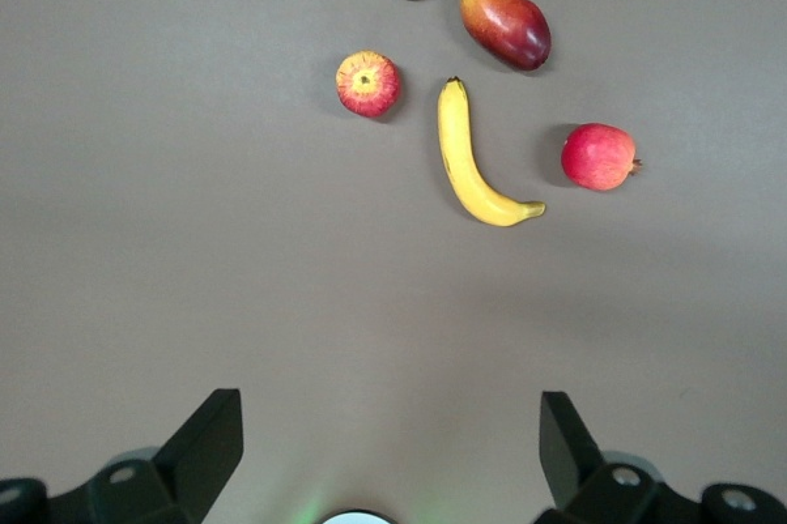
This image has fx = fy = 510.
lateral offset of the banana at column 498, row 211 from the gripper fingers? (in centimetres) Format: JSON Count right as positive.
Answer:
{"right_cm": 10}
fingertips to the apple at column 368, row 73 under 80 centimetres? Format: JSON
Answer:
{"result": true}
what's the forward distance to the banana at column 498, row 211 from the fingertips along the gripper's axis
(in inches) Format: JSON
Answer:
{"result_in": 17}
